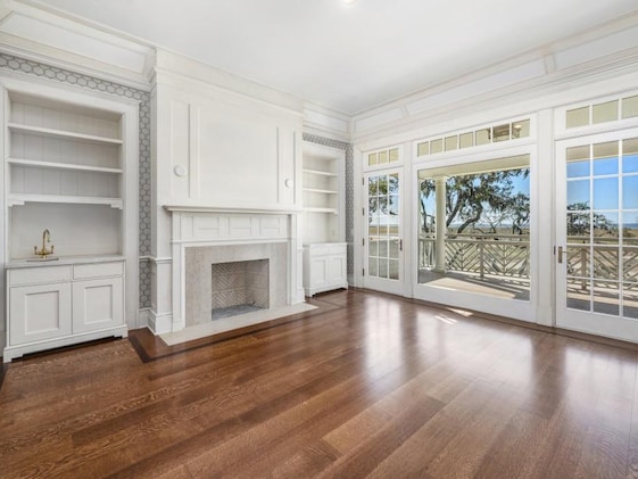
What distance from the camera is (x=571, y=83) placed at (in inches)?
137

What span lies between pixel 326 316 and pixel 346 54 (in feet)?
10.6

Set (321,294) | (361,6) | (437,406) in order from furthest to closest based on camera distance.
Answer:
1. (321,294)
2. (361,6)
3. (437,406)

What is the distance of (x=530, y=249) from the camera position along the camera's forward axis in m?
3.90

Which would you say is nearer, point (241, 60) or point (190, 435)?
point (190, 435)

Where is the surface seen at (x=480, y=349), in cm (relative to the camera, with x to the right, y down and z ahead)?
(156, 107, 306)

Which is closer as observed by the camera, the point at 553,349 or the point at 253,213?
the point at 553,349

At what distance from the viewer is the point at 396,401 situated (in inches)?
85.7

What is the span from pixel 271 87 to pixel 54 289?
350 cm

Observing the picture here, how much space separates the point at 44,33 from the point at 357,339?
4310 mm

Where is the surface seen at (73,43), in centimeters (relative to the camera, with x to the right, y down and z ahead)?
(-247, -196, 307)

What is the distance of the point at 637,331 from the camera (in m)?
3.21

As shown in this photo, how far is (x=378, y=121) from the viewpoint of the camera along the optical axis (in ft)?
17.5

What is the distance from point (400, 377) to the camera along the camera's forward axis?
2513 millimetres

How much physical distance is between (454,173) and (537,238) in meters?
1.74

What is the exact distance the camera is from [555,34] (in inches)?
130

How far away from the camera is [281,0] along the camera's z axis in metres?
2.75

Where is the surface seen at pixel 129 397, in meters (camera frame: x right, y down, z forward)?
(-1.36, 1.13, 2.19)

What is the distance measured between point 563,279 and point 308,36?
3917mm

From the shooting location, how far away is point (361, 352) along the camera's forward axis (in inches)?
118

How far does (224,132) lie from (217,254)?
5.07 feet

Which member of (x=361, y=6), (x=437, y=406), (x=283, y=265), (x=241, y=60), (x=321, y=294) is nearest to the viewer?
(x=437, y=406)

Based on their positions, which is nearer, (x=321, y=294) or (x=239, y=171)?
(x=239, y=171)
